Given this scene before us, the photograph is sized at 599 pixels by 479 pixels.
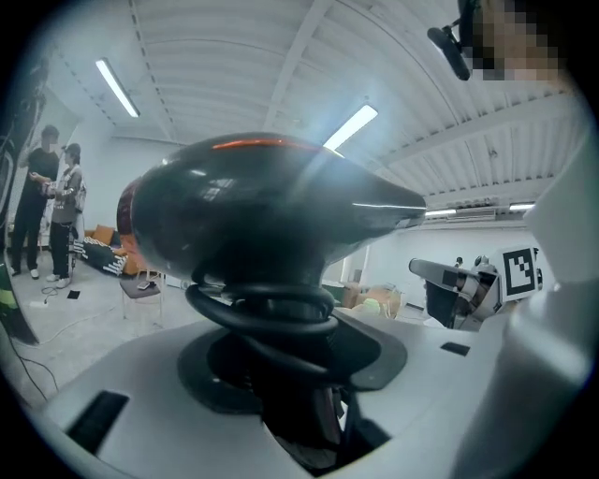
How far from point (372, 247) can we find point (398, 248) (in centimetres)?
144.2

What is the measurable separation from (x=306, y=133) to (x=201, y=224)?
2.504 metres

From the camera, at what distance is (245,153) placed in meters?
0.089

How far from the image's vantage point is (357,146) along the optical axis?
1.971 m

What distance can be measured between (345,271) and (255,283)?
13.221 feet

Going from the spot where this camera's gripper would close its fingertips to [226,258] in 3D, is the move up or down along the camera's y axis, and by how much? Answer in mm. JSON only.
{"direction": "up", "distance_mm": 39}

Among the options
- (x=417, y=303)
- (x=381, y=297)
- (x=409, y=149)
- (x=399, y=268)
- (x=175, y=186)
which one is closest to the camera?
(x=175, y=186)

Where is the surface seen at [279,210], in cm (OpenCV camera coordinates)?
(-1.2, -1.8, 9.0)

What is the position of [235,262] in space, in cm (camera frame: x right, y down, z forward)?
(-4.5, 1.7, 9.5)

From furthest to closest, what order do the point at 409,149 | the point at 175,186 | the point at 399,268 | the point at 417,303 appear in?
the point at 399,268, the point at 417,303, the point at 409,149, the point at 175,186

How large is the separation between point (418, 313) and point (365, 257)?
2.346 metres

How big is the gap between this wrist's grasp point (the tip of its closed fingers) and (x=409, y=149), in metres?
2.599

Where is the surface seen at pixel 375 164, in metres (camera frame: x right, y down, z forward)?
(1.391, -1.354, 2.181)

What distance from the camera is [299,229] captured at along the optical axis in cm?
9.3

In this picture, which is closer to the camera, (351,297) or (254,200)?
(254,200)

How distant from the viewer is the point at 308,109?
4.853 feet

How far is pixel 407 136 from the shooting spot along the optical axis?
1.415 m

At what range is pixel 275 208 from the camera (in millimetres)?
90

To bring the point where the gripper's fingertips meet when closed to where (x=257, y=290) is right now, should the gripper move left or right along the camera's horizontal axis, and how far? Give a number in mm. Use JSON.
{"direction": "left", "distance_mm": 36}

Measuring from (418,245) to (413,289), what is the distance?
58.94 inches

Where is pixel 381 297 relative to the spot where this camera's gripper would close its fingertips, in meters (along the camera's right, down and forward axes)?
(1.700, 1.141, 2.437)

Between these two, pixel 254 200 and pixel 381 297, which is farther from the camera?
pixel 381 297

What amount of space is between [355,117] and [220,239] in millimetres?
1781

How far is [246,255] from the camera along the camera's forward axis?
0.309 ft

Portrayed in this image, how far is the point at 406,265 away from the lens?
13.834ft

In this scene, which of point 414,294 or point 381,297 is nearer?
point 381,297

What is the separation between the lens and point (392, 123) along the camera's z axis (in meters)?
1.332
